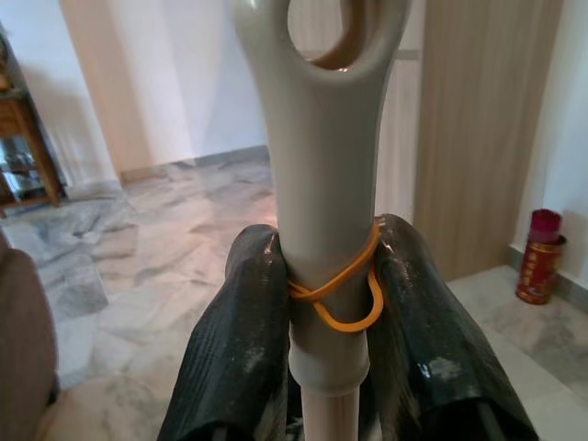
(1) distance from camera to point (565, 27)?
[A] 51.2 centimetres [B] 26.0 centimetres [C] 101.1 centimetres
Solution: C
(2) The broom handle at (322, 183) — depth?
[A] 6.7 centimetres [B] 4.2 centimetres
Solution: A
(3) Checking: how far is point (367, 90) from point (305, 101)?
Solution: 1.1 centimetres
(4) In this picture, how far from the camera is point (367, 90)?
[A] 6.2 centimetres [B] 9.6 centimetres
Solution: A
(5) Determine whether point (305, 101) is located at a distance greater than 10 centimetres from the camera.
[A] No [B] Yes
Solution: A
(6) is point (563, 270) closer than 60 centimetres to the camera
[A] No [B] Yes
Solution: A
